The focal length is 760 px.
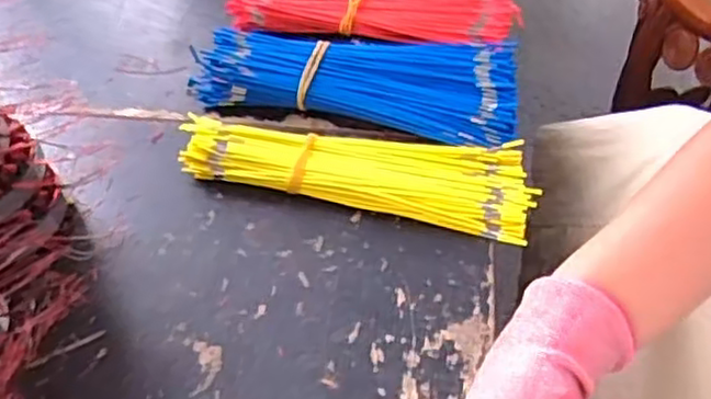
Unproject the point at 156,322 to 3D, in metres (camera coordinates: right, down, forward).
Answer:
(-0.122, 0.075, 0.468)

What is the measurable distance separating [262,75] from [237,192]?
9.7cm

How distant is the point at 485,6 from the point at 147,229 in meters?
0.334

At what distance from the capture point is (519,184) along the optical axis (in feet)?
1.662

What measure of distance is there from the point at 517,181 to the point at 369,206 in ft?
0.334

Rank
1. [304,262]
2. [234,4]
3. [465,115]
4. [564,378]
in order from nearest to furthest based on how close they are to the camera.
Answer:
[564,378]
[304,262]
[465,115]
[234,4]

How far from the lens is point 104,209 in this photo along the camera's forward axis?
0.528 meters

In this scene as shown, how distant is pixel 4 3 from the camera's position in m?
0.691

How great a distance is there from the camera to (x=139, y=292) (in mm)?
483

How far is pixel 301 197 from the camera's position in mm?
524

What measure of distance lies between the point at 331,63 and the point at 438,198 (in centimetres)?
14.6

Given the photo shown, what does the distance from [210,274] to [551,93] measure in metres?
1.062

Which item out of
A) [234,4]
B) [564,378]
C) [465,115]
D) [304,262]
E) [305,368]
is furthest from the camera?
[234,4]

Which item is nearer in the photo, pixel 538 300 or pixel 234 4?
pixel 538 300

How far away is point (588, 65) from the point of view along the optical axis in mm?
1477

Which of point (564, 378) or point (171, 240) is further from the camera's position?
point (171, 240)

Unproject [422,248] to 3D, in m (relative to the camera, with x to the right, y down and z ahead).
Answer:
(0.044, 0.031, 0.489)

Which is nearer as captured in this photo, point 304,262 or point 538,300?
point 538,300

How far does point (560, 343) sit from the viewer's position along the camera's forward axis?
31.8cm

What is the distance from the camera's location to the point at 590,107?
1414 mm

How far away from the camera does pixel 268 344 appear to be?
0.454 metres

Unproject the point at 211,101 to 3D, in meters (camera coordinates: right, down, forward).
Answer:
(-0.111, -0.076, 0.581)

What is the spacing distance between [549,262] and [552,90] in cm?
87.6
